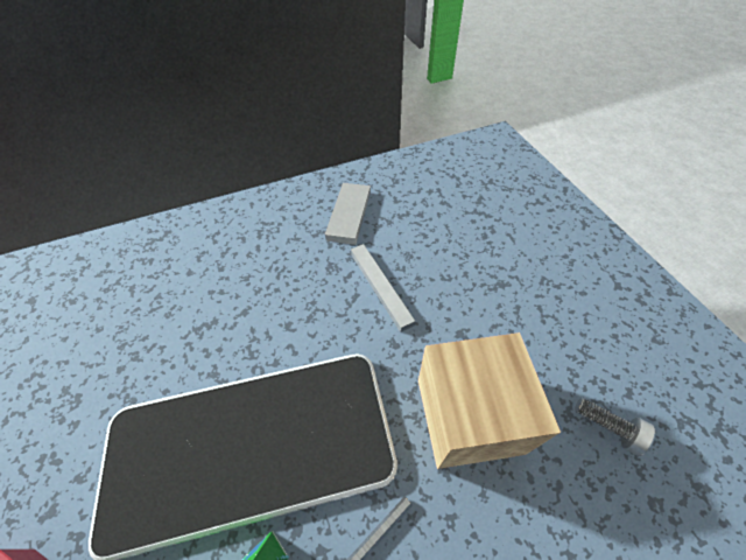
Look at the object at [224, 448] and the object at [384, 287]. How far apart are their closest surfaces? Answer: 30 mm
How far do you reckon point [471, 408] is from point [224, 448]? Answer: 137 mm
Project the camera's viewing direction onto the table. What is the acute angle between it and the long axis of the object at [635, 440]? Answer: 54°
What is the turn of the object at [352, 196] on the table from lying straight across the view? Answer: 79°
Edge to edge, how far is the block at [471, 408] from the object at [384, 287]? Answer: 35 mm
